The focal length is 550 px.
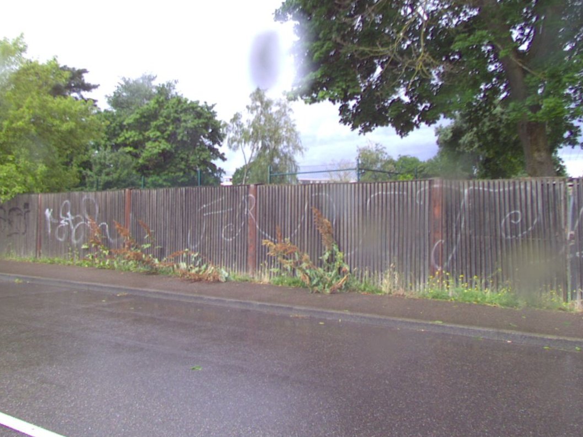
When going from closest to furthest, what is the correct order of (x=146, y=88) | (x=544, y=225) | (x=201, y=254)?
(x=544, y=225) → (x=201, y=254) → (x=146, y=88)

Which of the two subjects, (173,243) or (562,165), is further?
(562,165)

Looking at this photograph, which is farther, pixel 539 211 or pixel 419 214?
pixel 419 214

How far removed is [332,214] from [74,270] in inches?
281

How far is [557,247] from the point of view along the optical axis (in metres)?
9.16

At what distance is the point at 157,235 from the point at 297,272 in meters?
4.07

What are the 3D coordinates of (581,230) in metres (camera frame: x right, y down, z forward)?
(4.41, 0.16, 9.03)

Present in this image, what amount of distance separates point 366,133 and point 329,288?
11.1 metres

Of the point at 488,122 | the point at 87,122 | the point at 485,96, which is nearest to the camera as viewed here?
the point at 485,96

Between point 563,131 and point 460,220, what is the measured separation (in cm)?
1129

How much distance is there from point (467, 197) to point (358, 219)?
2.05m

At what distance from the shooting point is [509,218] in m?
9.47

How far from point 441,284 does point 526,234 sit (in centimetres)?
160

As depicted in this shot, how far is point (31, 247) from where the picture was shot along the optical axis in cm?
1638

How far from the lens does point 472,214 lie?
386 inches

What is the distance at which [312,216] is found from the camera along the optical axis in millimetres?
11366

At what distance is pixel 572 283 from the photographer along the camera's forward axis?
9.12m

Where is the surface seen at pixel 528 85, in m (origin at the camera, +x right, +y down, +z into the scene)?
(7.22, -3.98, 17.73)

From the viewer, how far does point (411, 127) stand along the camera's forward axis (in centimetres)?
1874

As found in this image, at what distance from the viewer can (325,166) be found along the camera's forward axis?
16.4 meters

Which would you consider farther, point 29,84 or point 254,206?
point 29,84

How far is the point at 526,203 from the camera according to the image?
932 centimetres

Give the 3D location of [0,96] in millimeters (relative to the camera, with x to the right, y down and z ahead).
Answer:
(-10173, -4135, 18188)
